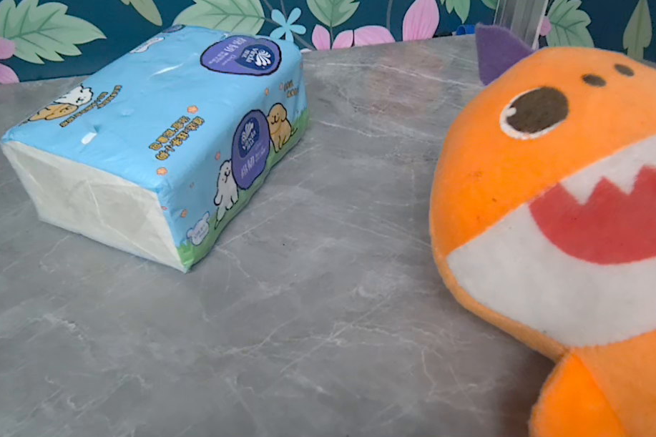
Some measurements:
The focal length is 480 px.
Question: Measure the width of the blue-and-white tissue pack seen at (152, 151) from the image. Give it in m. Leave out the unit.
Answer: 0.106

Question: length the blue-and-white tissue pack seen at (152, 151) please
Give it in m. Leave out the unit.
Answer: 0.157

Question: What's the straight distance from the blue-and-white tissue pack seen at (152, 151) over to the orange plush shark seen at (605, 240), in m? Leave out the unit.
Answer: 0.182

